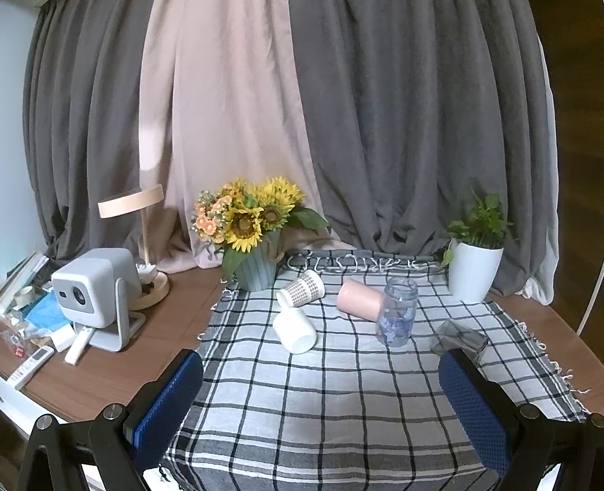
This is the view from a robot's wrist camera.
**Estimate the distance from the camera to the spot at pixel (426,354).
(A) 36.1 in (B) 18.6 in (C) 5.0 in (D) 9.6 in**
(B) 18.6 in

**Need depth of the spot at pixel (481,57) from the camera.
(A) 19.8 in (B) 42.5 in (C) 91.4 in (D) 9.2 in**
(A) 19.8 in

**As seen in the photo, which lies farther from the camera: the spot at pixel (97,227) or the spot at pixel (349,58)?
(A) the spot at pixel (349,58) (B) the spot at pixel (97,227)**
(B) the spot at pixel (97,227)

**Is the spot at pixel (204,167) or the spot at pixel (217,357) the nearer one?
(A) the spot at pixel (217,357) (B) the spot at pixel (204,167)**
(A) the spot at pixel (217,357)

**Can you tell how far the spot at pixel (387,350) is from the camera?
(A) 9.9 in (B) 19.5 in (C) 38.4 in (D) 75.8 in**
(B) 19.5 in

